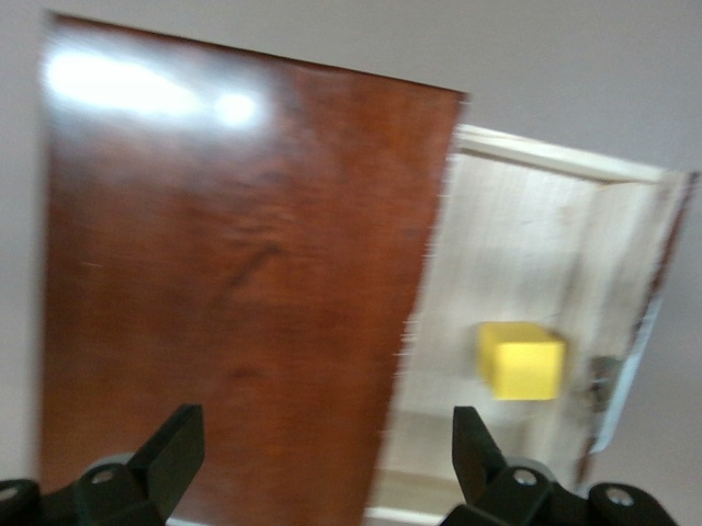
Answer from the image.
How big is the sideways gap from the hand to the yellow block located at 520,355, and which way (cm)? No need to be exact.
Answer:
right: 14 centimeters
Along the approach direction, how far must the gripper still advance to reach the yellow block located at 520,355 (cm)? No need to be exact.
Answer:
17 centimeters
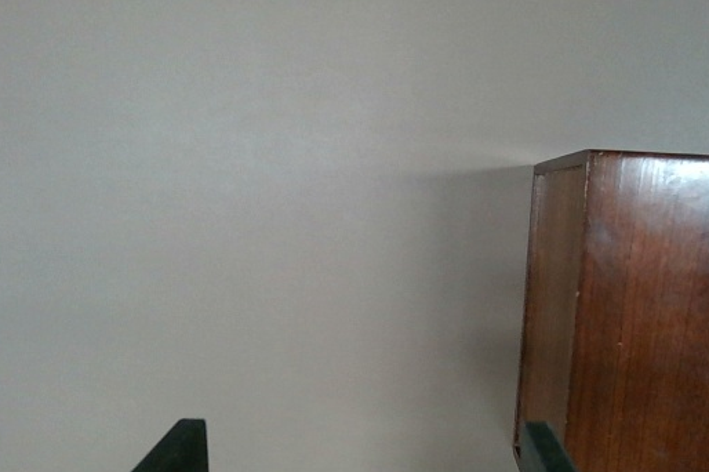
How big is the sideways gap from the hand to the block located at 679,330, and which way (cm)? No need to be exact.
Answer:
right: 23 centimeters
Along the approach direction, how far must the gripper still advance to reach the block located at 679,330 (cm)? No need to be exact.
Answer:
25 centimeters
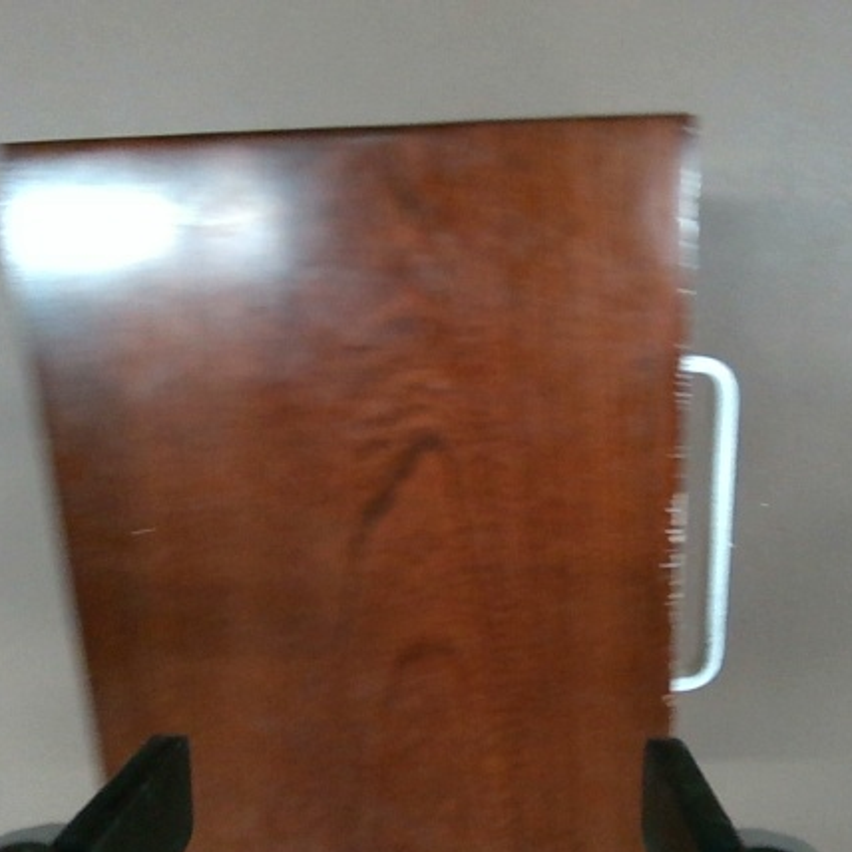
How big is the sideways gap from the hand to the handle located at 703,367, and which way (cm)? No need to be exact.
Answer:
right: 17 centimeters
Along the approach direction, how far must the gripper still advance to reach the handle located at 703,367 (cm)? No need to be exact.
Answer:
35 centimeters
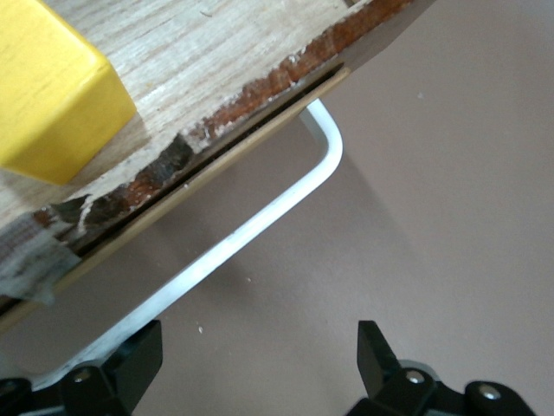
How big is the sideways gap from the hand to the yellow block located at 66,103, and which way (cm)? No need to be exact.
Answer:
left: 6 centimeters
